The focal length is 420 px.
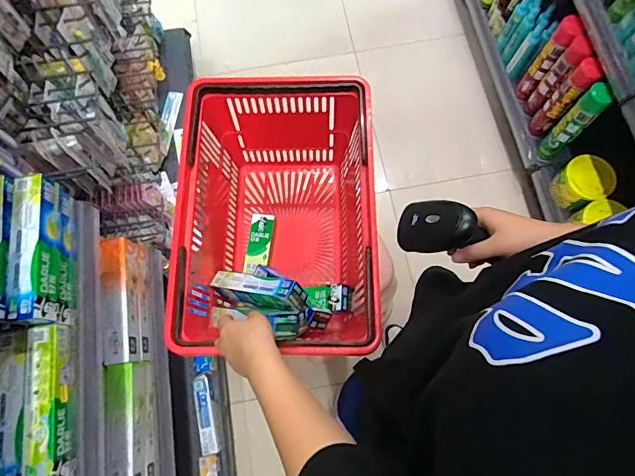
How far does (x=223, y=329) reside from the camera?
1.725 feet

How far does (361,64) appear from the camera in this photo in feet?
5.547

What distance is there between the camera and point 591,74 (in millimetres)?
1051

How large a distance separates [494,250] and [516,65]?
114.1 centimetres

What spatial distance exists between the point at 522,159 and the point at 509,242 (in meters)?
1.087

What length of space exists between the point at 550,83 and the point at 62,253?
128.8 centimetres

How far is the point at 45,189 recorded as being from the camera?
57.7 centimetres

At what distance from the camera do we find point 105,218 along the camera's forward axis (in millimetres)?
1023

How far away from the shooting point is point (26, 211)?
0.555 m

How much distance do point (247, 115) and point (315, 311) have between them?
394mm

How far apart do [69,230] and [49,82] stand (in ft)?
1.209

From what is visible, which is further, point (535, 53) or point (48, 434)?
point (535, 53)

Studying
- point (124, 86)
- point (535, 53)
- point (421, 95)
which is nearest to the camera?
point (124, 86)

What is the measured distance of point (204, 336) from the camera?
702 mm

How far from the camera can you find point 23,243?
544mm

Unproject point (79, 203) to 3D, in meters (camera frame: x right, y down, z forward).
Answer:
(-0.382, -0.055, 0.666)

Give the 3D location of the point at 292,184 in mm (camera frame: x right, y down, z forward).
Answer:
(-57, -123, 955)

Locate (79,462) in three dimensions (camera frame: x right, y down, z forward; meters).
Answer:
(-0.322, 0.303, 0.561)

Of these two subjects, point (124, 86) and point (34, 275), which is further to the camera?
point (124, 86)

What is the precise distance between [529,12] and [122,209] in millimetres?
1291

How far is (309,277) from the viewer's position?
88.6 centimetres

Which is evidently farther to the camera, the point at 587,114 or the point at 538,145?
the point at 538,145

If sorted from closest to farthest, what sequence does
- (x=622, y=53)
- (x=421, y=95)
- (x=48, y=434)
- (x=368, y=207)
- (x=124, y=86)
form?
1. (x=48, y=434)
2. (x=368, y=207)
3. (x=622, y=53)
4. (x=124, y=86)
5. (x=421, y=95)
